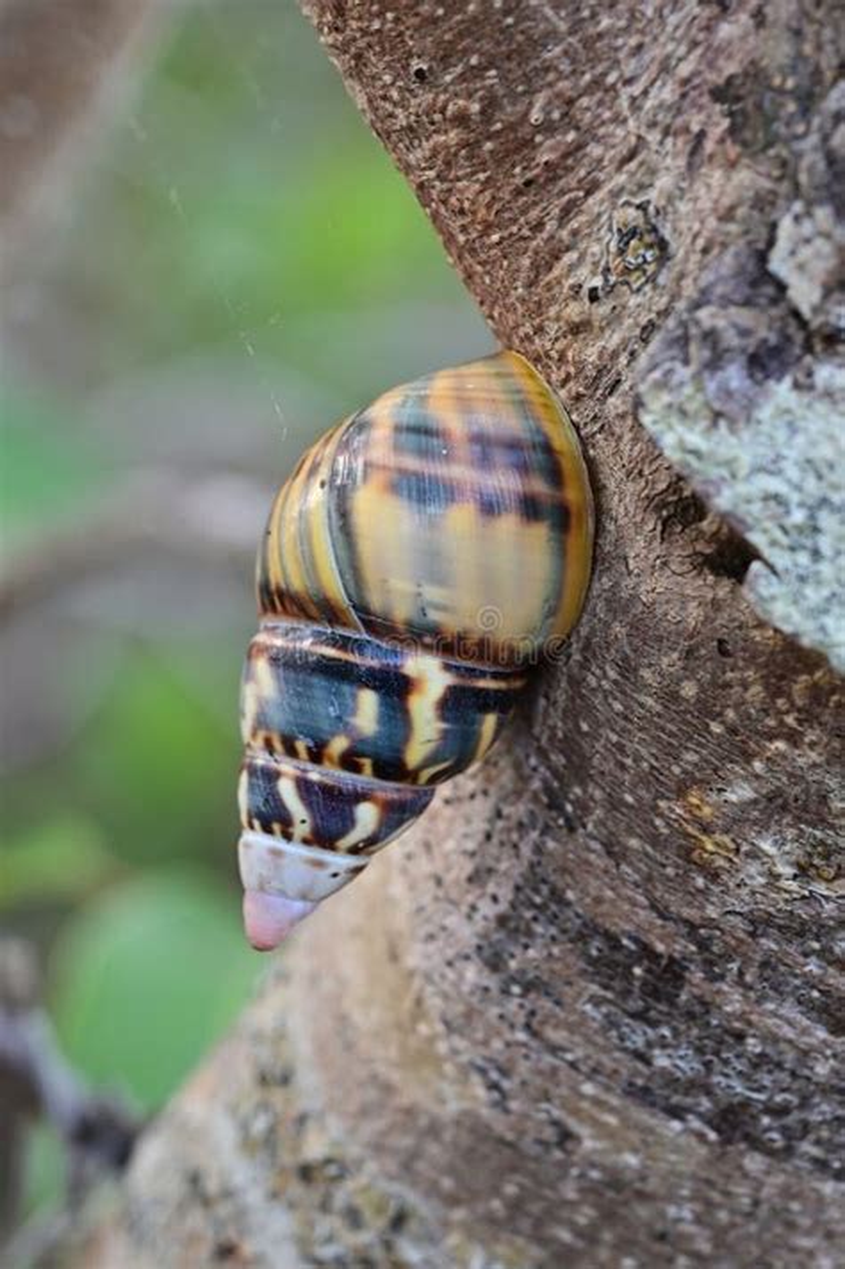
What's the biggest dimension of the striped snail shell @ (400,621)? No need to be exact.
Approximately 5cm
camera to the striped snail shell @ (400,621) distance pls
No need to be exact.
Approximately 16cm
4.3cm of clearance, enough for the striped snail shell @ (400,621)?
Yes
